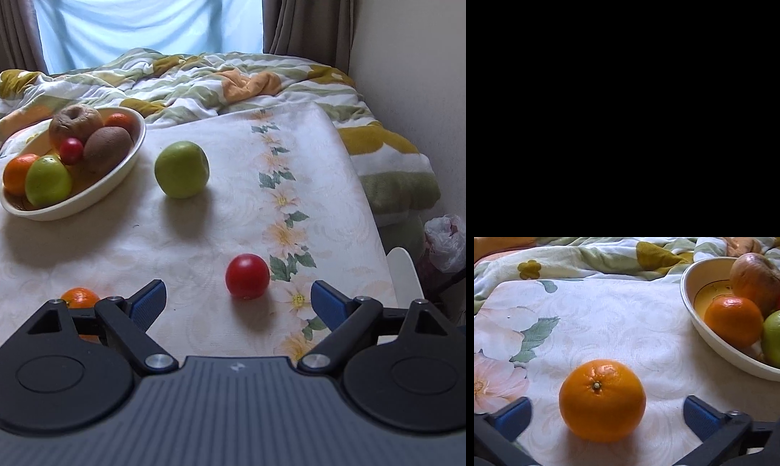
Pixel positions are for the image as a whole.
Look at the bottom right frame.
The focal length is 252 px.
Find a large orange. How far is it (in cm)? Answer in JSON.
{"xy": [603, 401], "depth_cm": 14.4}
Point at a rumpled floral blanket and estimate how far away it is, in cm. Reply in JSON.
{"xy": [506, 241], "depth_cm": 70.5}
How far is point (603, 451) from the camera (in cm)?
16.2
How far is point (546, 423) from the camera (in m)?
0.177
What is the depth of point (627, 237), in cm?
67.9
